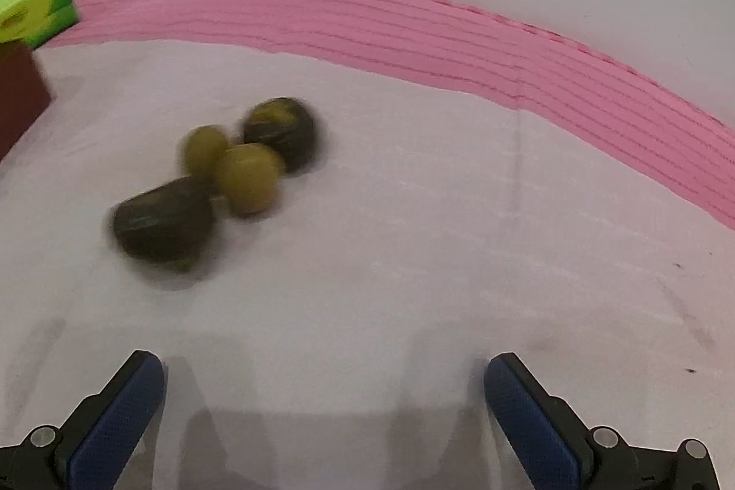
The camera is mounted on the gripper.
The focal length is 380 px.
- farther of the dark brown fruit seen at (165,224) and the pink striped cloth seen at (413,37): the pink striped cloth
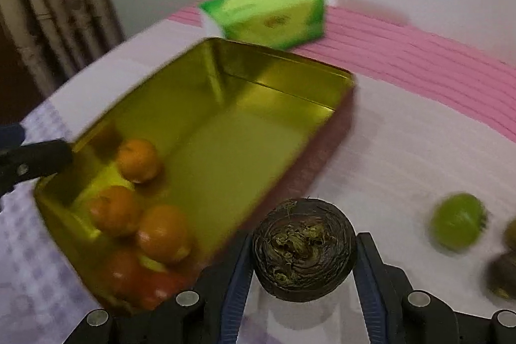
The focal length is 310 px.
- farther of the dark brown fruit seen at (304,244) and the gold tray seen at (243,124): the gold tray
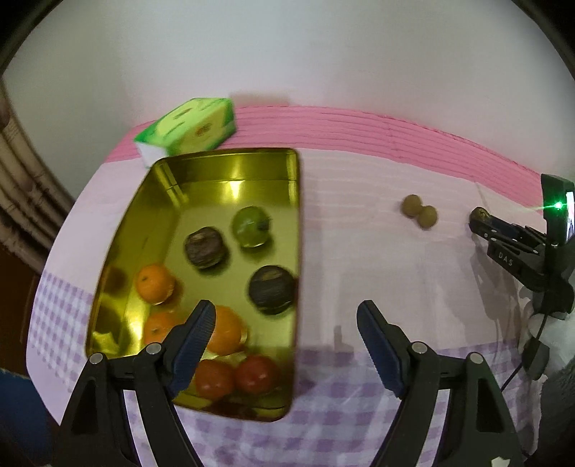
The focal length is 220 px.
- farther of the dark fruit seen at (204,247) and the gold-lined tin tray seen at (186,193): the gold-lined tin tray
